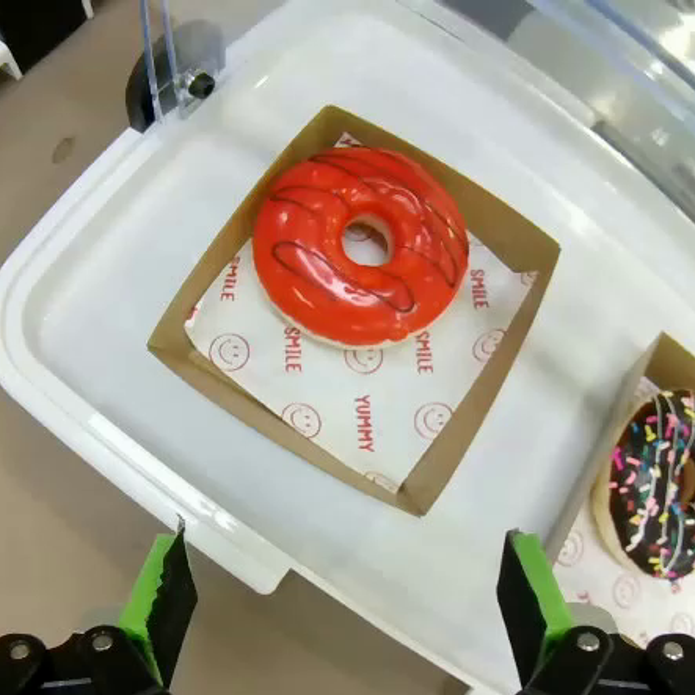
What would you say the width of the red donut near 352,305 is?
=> about 8.7 centimetres
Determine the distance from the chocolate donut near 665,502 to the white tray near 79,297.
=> about 28.1 centimetres
